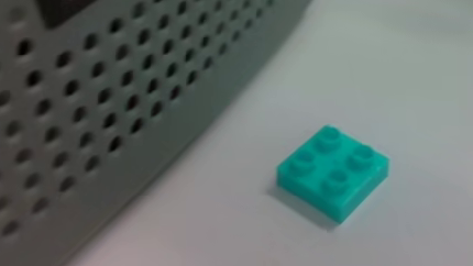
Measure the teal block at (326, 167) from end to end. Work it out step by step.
Physical span ~ 3.2 cm
Edges: (297, 149), (368, 194)
Span in the image = sqrt((368 - 297)**2 + (194 - 149)**2) = 84 px
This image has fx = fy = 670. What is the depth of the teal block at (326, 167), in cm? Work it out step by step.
Depth = focal length * physical span / span in the image = 670 * 3.2 / 84 = 25.5 cm
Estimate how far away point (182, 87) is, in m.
0.24
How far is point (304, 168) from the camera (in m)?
0.25
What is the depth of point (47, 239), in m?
0.20
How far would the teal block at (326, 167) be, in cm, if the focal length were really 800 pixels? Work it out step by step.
Depth = focal length * physical span / span in the image = 800 * 3.2 / 84 = 30.5 cm
